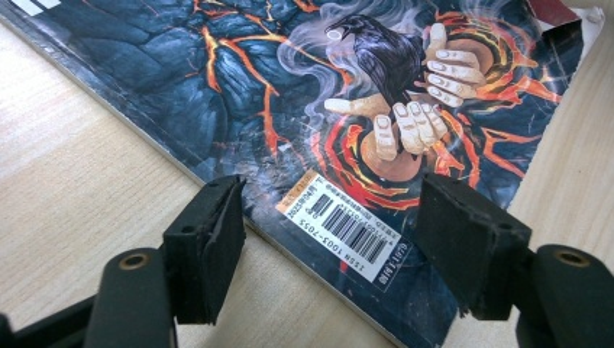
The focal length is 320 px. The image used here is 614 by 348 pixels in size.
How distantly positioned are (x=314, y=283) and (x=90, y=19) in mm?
149

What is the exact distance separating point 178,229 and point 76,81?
0.372ft

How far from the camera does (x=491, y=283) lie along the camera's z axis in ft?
0.215

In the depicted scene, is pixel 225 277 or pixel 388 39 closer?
pixel 225 277

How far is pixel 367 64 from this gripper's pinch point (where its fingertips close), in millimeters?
66

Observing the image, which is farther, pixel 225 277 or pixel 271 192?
pixel 271 192

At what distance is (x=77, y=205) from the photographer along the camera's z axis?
0.357 feet

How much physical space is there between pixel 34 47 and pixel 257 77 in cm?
10.6

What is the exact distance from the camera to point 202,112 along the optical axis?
0.373 feet

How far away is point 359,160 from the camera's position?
0.110m

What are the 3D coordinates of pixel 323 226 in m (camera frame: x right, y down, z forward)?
(0.005, 0.016, 0.096)

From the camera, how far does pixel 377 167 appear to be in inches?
4.29

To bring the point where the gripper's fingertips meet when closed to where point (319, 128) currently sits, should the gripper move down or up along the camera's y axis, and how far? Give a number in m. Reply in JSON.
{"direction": "up", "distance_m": 0.024}

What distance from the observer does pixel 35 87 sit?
132mm

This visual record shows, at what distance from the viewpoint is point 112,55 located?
0.128m

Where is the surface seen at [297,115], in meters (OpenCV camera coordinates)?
(-0.004, -0.022, 0.118)

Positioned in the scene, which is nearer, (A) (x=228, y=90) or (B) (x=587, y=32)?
(A) (x=228, y=90)

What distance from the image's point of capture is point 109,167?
117 mm

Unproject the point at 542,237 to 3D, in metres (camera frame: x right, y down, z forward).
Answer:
(0.090, 0.024, 0.119)

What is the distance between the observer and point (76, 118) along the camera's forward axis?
0.414 ft

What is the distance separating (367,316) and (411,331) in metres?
0.015

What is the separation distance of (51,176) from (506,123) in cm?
18.1

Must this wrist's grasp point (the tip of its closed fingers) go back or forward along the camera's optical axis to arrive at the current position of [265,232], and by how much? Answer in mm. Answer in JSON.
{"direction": "back", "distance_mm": 18}

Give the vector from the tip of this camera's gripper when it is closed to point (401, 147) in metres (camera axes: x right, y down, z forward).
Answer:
(0.025, -0.017, 0.002)

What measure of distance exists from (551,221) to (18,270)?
18.8cm

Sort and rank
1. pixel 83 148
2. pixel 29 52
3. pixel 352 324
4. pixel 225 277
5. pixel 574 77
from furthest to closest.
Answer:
pixel 574 77, pixel 29 52, pixel 83 148, pixel 352 324, pixel 225 277

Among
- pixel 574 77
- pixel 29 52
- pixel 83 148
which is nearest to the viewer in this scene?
pixel 83 148
